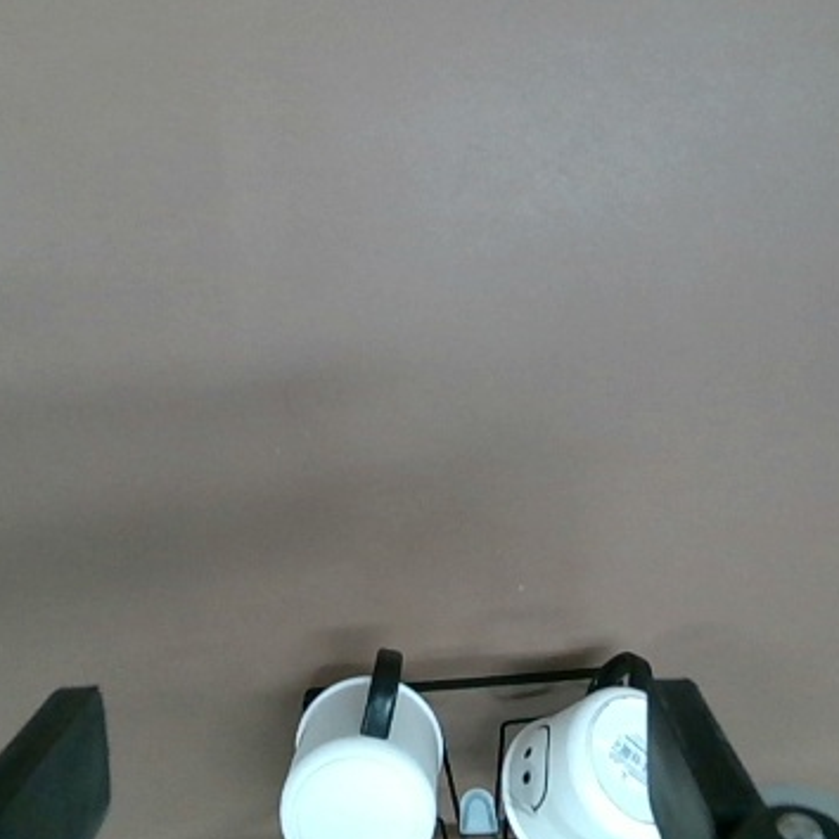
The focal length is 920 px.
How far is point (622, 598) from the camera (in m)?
0.640
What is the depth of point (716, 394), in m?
0.621
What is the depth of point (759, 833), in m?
0.104
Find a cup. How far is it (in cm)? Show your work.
Location: (363, 780)
Edges: (292, 761), (438, 777)
Span in pixels = √((438 − 292)² + (777 − 761)²) = 147 px
True span ≈ 8.4 cm
Depth = focal length × true span / span in pixels = 920 × 8.4 / 147 = 52.6 cm
